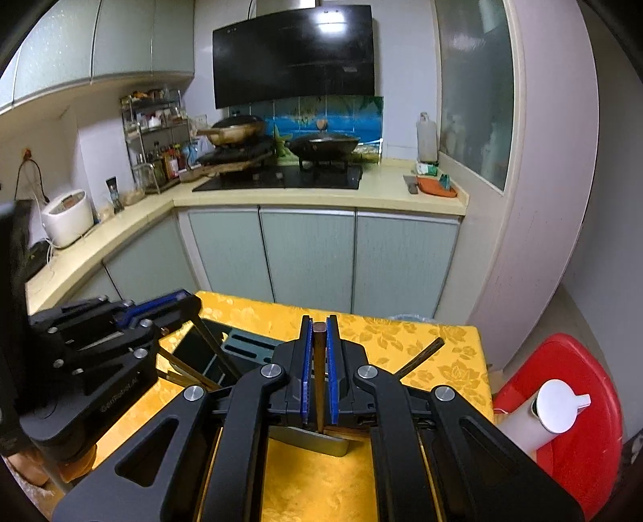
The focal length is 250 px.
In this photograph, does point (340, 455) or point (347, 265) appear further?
point (347, 265)

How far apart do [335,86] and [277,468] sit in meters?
1.328

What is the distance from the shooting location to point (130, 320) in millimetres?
118

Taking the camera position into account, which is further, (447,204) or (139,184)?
(139,184)

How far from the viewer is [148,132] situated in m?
0.954

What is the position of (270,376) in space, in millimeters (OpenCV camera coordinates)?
(-15, 35, 71)

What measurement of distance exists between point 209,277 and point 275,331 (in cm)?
86.1

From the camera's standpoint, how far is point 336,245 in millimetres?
935

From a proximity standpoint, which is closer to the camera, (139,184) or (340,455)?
(340,455)

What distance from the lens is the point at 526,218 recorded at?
454 millimetres

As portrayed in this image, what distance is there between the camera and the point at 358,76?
903 mm

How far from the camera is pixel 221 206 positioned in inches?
36.93

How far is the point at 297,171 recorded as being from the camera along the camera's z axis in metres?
1.085

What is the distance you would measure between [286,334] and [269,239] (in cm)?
58.0

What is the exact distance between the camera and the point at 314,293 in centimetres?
109.3

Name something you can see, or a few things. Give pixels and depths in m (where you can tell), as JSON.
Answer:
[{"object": "rice cooker", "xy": [66, 217]}, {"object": "brown chopstick", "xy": [320, 361]}, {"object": "grey tray", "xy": [318, 442], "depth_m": 0.227}, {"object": "red stool", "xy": [592, 448]}]

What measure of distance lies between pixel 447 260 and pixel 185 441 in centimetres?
98.5

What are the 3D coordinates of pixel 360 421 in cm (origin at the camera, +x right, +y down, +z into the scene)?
(1.2, 4.7, 6.3)
